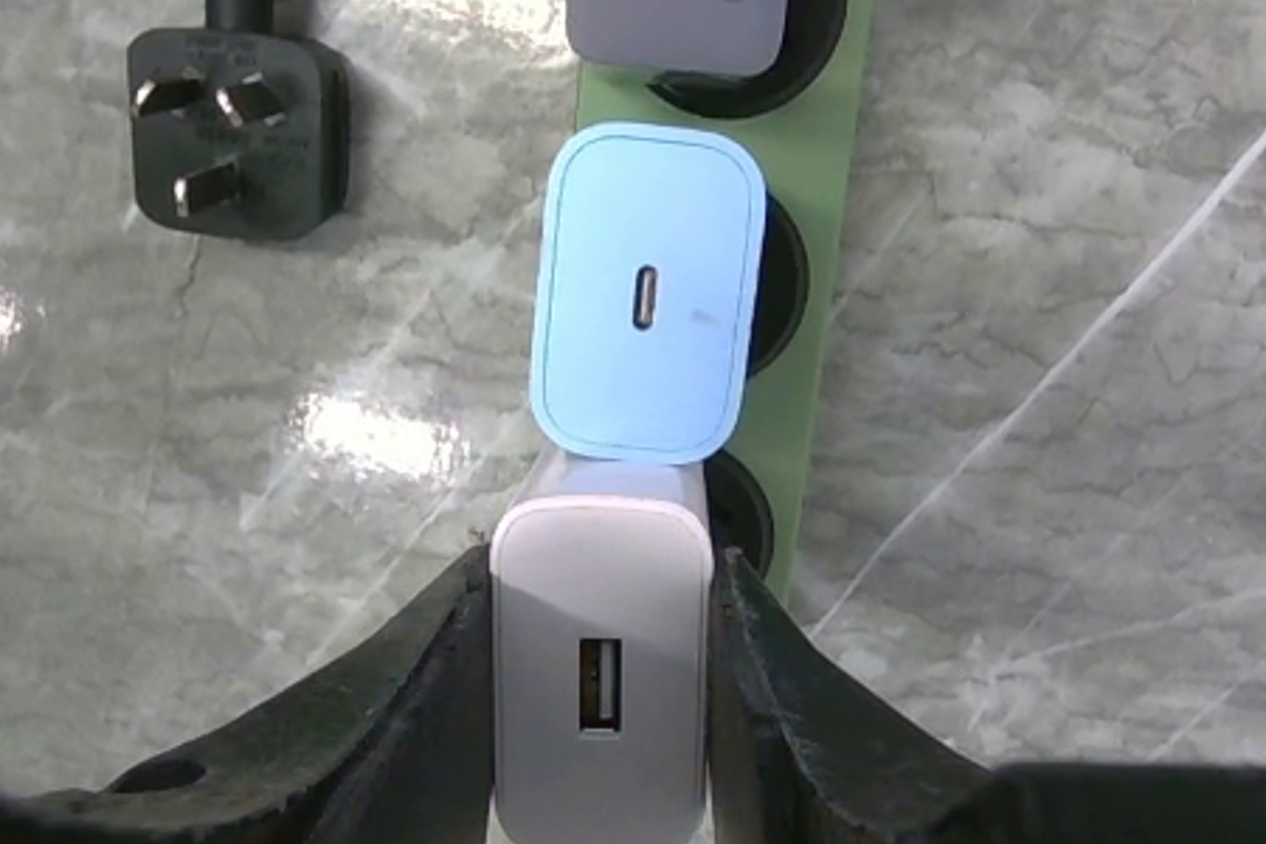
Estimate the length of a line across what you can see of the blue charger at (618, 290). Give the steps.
True span ≈ 2.7 cm
Opposite edges: (538, 283), (751, 304)
Span in pixels = √((751 - 538)² + (304 - 283)²) = 214 px
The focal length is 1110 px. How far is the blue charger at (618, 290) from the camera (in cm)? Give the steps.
Depth = focal length × true span / span in pixels = 1110 × 2.7 / 214 = 14.0 cm
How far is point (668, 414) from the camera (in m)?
0.14
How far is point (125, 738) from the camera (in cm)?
24.0
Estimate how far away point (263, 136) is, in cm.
19.1
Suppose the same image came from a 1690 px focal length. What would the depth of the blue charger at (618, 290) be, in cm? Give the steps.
Depth = focal length × true span / span in pixels = 1690 × 2.7 / 214 = 21.3 cm
